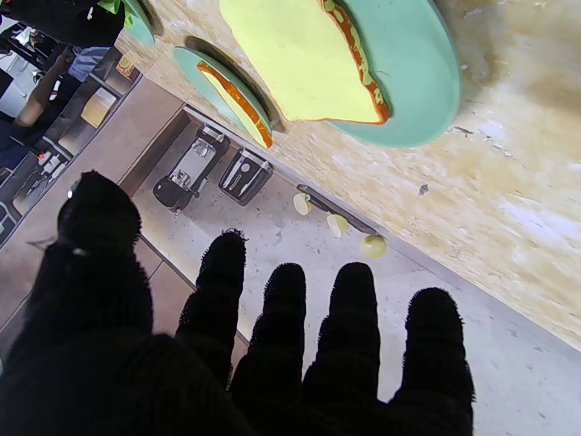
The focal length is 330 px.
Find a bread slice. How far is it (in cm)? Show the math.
Location: (250, 118)
Endpoints: (205, 62), (271, 145)
Size in pixels = sqrt((271 - 205)^2 + (145 - 62)^2) = 106 px
True size ≈ 13.8 cm
Depth = focal length * true size / size in pixels = 330 * 13.8 / 106 = 43.0 cm
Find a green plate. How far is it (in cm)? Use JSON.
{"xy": [406, 38], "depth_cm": 16.2}
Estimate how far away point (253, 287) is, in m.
0.657
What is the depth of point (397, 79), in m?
0.199
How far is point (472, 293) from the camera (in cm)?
50.9
